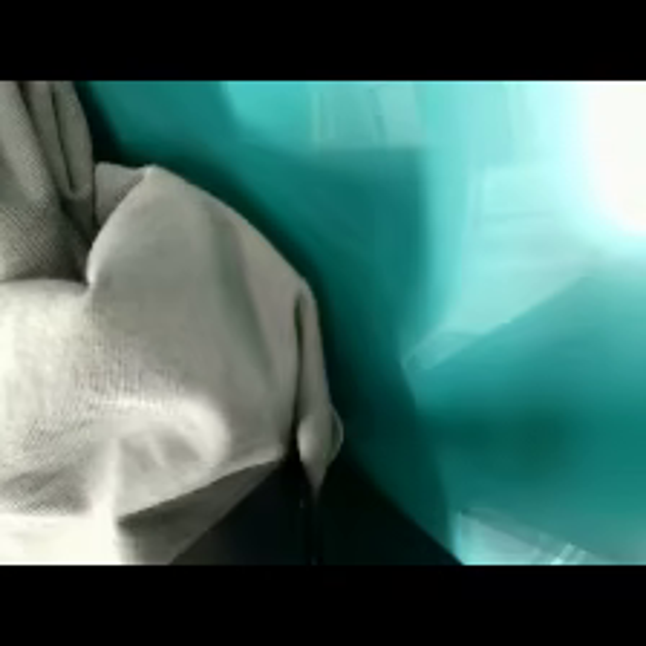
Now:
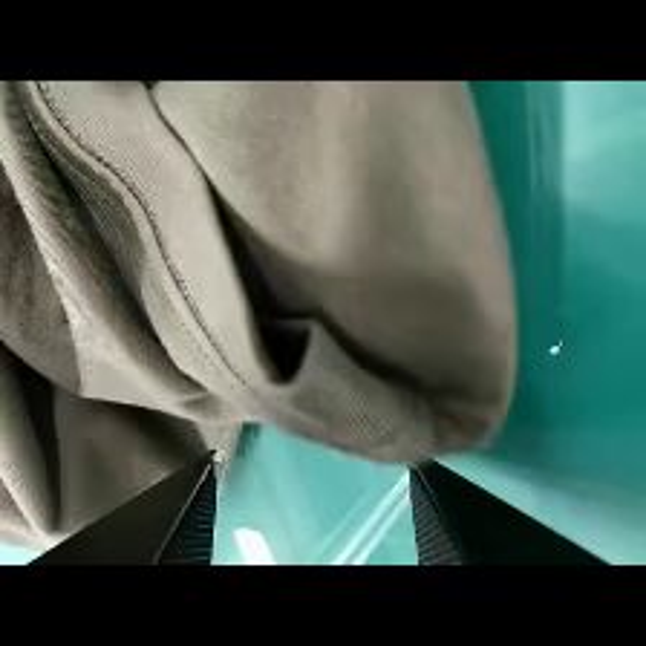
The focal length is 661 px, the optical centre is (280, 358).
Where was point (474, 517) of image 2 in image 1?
on the gripper
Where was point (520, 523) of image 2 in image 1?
on the gripper
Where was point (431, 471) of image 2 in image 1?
on the gripper
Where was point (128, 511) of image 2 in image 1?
on the gripper
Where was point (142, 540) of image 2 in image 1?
on the gripper
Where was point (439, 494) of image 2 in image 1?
on the gripper
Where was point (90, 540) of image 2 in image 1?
on the gripper
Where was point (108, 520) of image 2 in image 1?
on the gripper
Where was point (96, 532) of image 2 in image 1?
on the gripper
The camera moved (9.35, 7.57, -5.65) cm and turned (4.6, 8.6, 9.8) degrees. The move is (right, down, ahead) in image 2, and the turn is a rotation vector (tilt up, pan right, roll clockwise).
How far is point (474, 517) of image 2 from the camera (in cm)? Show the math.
In image 1: it moves with the camera, so can't triangulate
Estimated depth ≈ 14.6 cm
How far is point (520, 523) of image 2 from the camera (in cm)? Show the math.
In image 1: it moves with the camera, so can't triangulate
Estimated depth ≈ 14.1 cm
